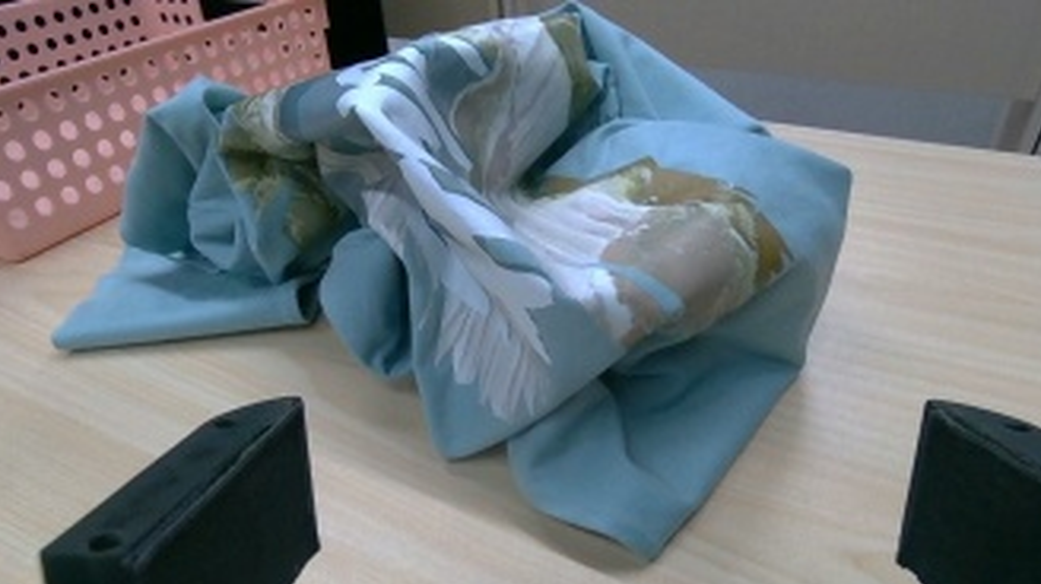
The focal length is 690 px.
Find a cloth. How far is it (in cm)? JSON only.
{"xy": [553, 233], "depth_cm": 22.8}
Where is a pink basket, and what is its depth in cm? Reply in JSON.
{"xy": [20, 87], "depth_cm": 34.5}
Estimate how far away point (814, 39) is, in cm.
142.8
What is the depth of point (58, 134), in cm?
36.9
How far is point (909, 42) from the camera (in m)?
1.360
